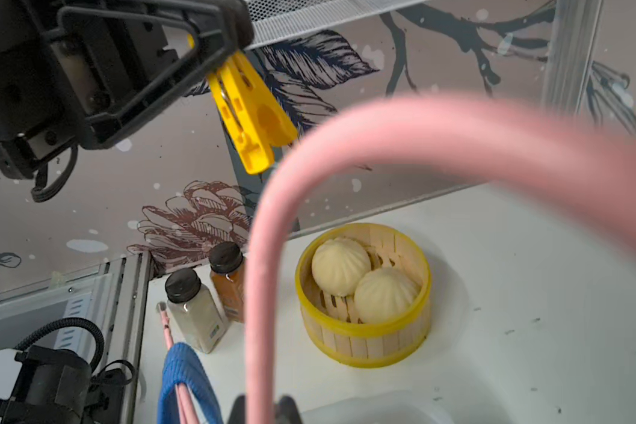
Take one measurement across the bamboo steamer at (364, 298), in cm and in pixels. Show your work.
True size: about 17.5 cm
Opposite edges: (364, 222), (364, 367)
Size in pixels = 367 - 222 = 145 px
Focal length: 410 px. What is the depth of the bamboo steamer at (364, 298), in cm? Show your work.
Depth = focal length * true size / size in pixels = 410 * 17.5 / 145 = 49.5 cm
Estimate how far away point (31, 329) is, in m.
0.644
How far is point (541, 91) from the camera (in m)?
0.669
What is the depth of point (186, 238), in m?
0.727
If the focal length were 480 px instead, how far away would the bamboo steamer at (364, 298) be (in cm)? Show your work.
Depth = focal length * true size / size in pixels = 480 * 17.5 / 145 = 57.9 cm
